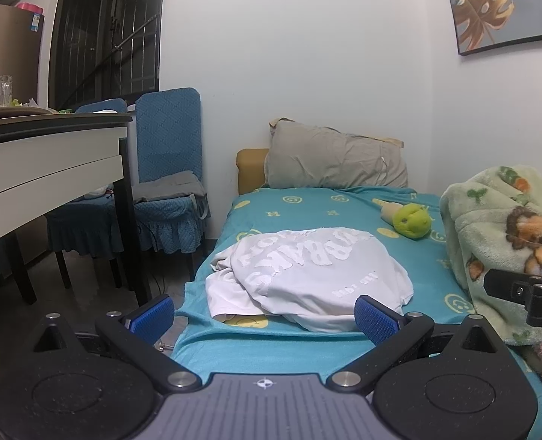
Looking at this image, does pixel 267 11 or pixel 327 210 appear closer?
pixel 327 210

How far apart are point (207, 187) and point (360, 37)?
117.7cm

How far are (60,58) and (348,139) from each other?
6.394 ft

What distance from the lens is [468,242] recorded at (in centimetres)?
43.3

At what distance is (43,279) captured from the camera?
1156 mm

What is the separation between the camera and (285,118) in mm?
1295

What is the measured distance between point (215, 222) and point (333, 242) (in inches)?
42.44

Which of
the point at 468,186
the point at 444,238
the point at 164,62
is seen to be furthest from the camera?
the point at 164,62

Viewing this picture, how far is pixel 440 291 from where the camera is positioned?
0.469m

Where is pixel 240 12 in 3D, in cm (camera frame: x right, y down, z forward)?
(-15.4, -110.0, 117.4)

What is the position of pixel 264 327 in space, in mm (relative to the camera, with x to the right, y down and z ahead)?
(-9, 161, 396)

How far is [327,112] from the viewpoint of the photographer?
1339 mm

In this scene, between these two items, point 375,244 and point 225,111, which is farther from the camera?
point 225,111

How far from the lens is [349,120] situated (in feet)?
4.422

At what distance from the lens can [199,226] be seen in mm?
1157

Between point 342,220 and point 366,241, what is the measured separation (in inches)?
12.41

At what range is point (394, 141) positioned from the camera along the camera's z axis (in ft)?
4.281
